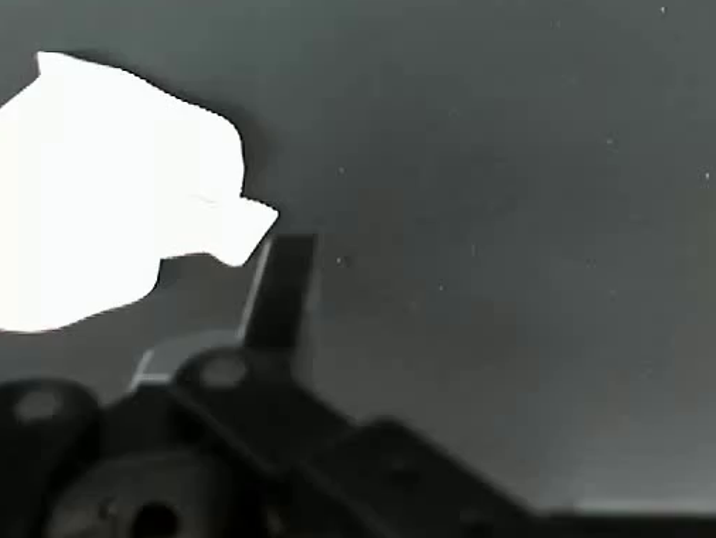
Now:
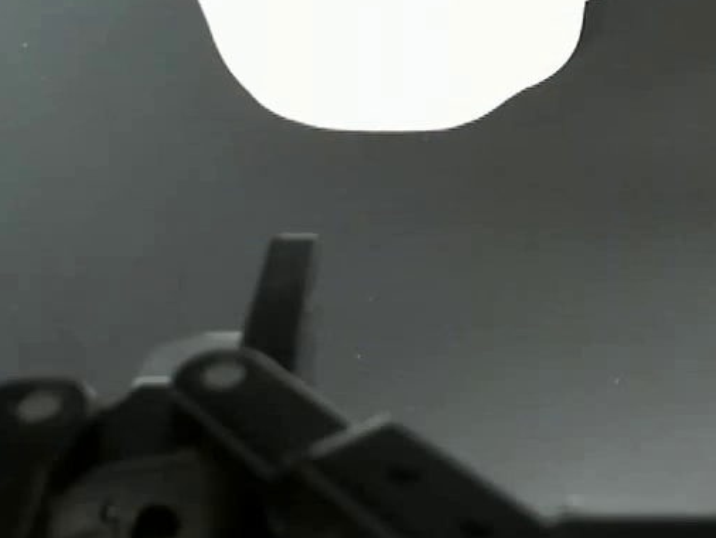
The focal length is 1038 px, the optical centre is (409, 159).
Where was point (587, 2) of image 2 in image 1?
[163, 260]
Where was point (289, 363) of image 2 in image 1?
on the gripper
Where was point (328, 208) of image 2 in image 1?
out of view
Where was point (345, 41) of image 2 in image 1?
out of view
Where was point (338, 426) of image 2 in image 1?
on the gripper
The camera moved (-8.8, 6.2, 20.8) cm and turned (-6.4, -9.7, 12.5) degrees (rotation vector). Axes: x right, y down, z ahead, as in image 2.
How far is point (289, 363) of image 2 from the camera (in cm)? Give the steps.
In image 1: it moves with the camera, so can't triangulate
Estimated depth ≈ 12.8 cm
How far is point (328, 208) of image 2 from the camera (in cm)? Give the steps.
In image 1: out of view, so can't triangulate
Estimated depth ≈ 40.9 cm
